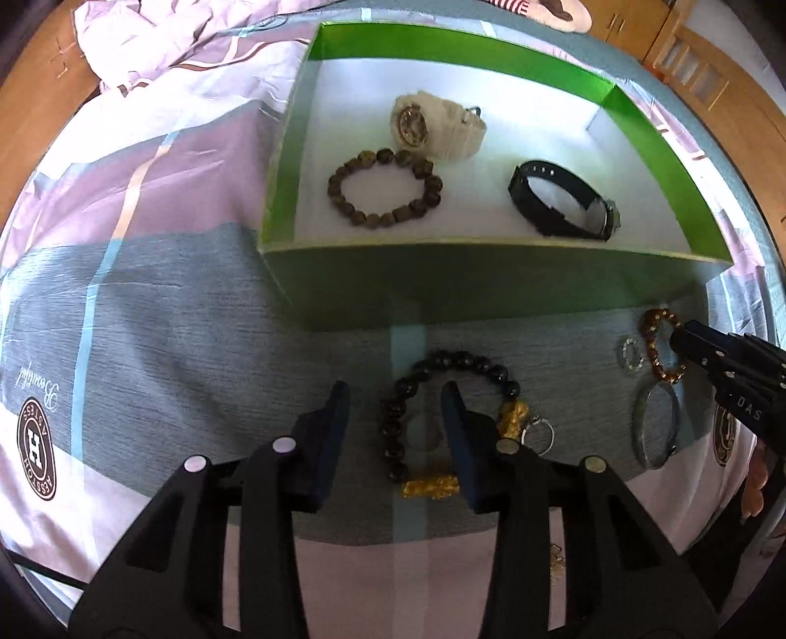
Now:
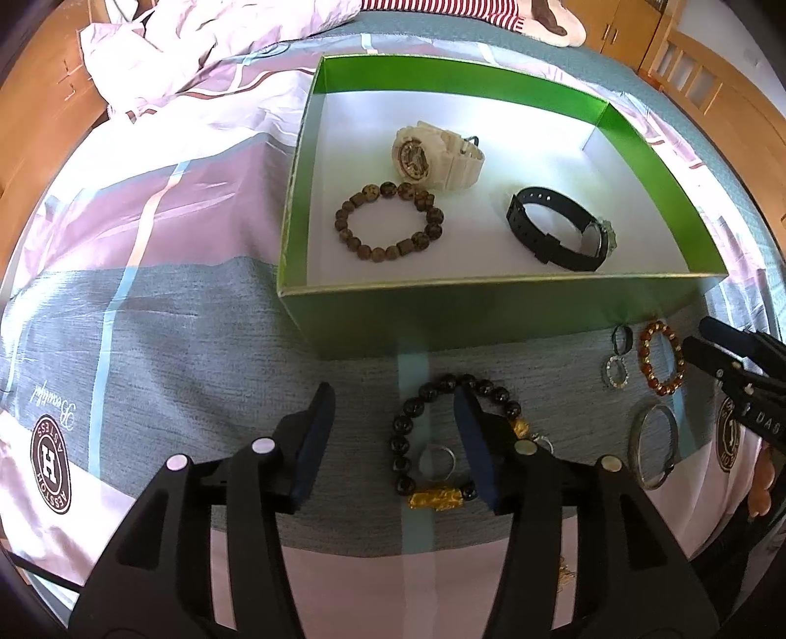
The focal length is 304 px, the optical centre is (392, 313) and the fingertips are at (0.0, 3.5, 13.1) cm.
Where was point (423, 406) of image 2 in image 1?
[417, 385]
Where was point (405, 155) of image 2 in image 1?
[403, 122]
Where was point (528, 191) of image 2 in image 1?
[531, 164]
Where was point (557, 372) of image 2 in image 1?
[559, 351]
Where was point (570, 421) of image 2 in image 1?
[571, 404]
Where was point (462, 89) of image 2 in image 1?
[464, 60]
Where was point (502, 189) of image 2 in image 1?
[504, 162]
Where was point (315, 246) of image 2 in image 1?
[305, 210]
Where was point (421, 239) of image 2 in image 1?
[418, 206]
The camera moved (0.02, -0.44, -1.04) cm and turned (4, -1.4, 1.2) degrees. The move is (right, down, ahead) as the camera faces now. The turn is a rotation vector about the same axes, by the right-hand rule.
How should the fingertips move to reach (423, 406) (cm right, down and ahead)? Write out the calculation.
In image 1: (417, 385)
Lens distortion: small
Corrected for the turn = (417, 385) rotated by (-4, 1.4, -1.2) degrees = (427, 407)
Shift in x = 427 - 423 = 4 px, too small to triangulate
Depth: about 14.0 cm
Right of the camera = (x - centre x) * depth / focal length = (423 - 392) * 14.0 / 304 = 1.4 cm
Down from the camera = (y - centre y) * depth / focal length = (406 - 313) * 14.0 / 304 = 4.3 cm
From the fingertips = (right, down, depth) - fingertips = (1.4, 4.3, 14.0) - (0.0, 3.5, 13.1) = (1.4, 0.8, 0.9) cm
Between the fingers? maybe
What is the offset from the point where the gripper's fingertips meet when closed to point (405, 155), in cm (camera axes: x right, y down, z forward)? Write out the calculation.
In image 1: (403, 122)
Lens distortion: too large to triangulate
Depth: about 18.2 cm
Right of the camera: about 0.8 cm
Down from the camera: about -10.5 cm
From the fingertips = (right, down, depth) - fingertips = (0.8, -10.5, 18.2) - (0.0, 3.5, 13.1) = (0.8, -14.0, 5.1) cm
Between the fingers? no
